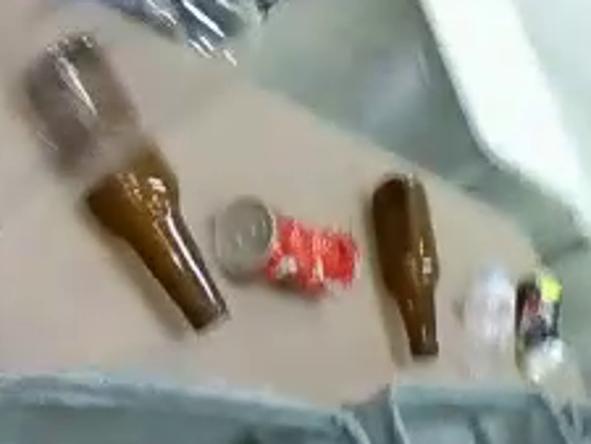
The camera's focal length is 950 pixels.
Prompt: Determine the physical width of the red can at (263,243). (Unit: centimeters) Round it.
Response: About 5cm.

Prompt: Do you think the red can at (263,243) or the brown bottle at (403,235) is closer to the camera?
Response: The red can is nearer the lens.

